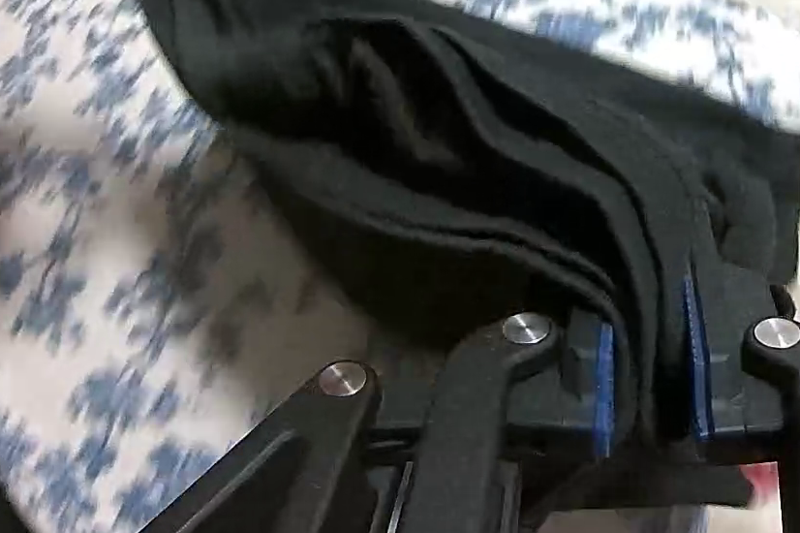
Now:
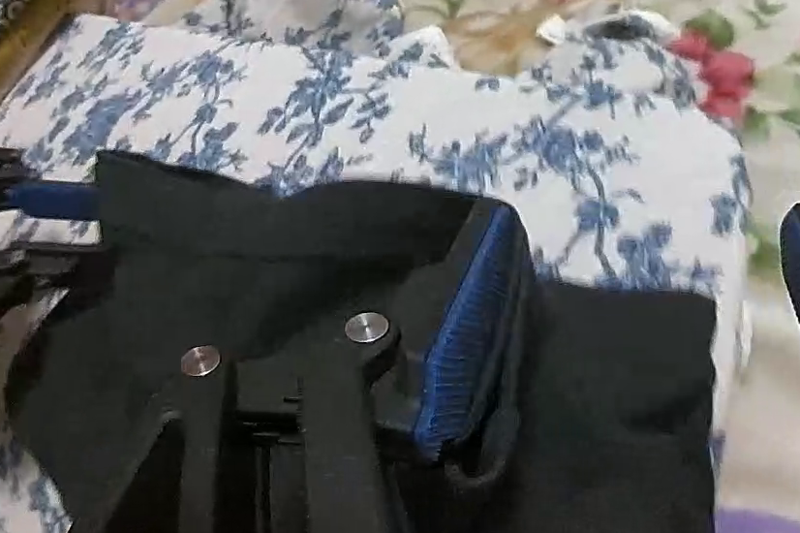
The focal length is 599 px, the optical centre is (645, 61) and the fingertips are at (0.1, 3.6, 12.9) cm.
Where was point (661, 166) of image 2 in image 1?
[769, 52]
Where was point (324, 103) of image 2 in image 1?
out of view
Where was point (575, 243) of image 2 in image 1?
[714, 77]
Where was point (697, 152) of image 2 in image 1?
[793, 53]
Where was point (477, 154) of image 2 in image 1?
[650, 15]
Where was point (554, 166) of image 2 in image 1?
[702, 34]
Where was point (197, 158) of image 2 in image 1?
out of view
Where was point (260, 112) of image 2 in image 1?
out of view
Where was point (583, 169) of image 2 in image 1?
[721, 40]
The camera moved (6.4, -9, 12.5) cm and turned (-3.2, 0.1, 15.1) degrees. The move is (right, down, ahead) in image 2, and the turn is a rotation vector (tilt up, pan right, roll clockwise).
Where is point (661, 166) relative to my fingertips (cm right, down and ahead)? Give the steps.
Match in image 1: (769, 52)
Lens distortion: small
With the camera's turn undone = (769, 52) rotated by (3.2, -0.1, -15.1) degrees = (757, -13)
Parallax in y = -13 - 166 = -179 px
Pixels from centre = -13 - 61 = -74 px
Depth = (focal length × move down - pixels from centre × move ahead) / parallax = (599 × (-9) - (-74) × 12.5) / (-179) = (-5391 - (-925)) / (-179) = -4466 / (-179) = 24.9 cm
Right of the camera = (x - centre x) × depth / focal length = (661 - 645) × 24.9 / 599 = 0.7 cm
Down from the camera = (y - centre y) × depth / focal length = (166 - 61) × 24.9 / 599 = 4.4 cm
From the fingertips = (right, down, depth) - fingertips = (0.7, 4.4, 24.9) - (0.1, 3.6, 12.9) = (0.6, 0.8, 12.0) cm
Between the fingers? no
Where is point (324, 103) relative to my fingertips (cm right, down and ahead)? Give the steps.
Match in image 1: out of view, so can't triangulate
Depth ≈ 27.0 cm
Right of the camera ≈ -16.2 cm
Down from the camera ≈ 2.1 cm
From the fingertips = (right, down, depth) - fingertips = (-16.2, 2.1, 27.0) - (0.1, 3.6, 12.9) = (-16.3, -1.5, 14.1) cm
Between the fingers? no
